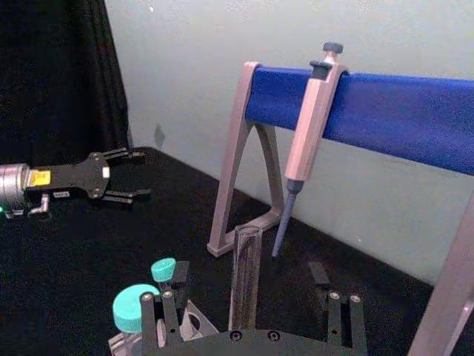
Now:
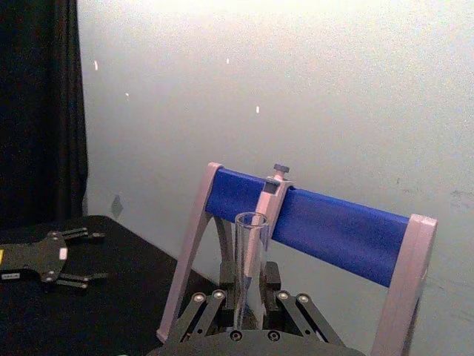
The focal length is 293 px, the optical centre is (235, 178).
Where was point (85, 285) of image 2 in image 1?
[130, 201]
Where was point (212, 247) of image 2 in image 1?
[256, 165]
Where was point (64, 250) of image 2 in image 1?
[107, 169]
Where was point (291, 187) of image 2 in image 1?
[345, 72]
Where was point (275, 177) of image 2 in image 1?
[325, 60]
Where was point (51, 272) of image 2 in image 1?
[97, 189]
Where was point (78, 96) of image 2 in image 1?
[104, 21]
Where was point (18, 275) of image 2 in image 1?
[67, 193]
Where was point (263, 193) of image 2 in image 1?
[310, 81]
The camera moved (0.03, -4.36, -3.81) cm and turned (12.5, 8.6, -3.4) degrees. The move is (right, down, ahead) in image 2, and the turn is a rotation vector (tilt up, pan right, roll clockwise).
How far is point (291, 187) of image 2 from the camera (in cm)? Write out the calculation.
In image 1: (345, 72)
Lens distortion: small
With the camera's turn undone = (345, 72) rotated by (-12.5, -8.6, 3.4) degrees = (297, 148)
Parallax in y = 148 − 187 = -39 px
Pixels from centre = 148 − 178 = -30 px
Depth = (focal length × move down − pixels from centre × move ahead) ÷ parallax = (293 × (-4.36) − (-30) × (-3.81)) ÷ (-39) = (-1277.48 − 114.3) ÷ (-39) = -1391.78 ÷ (-39) = 35.7 cm
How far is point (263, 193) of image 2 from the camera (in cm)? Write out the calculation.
In image 1: (310, 81)
Lens distortion: small
With the camera's turn undone = (310, 81) rotated by (-12.5, -8.6, 3.4) degrees = (266, 153)
Parallax in y = 153 − 193 = -40 px
Pixels from centre = 153 − 178 = -25 px
Depth = (focal length × move down − pixels from centre × move ahead) ÷ parallax = (293 × (-4.36) − (-25) × (-3.81)) ÷ (-40) = (-1277.48 − 95.25) ÷ (-40) = -1372.73 ÷ (-40) = 34.3 cm
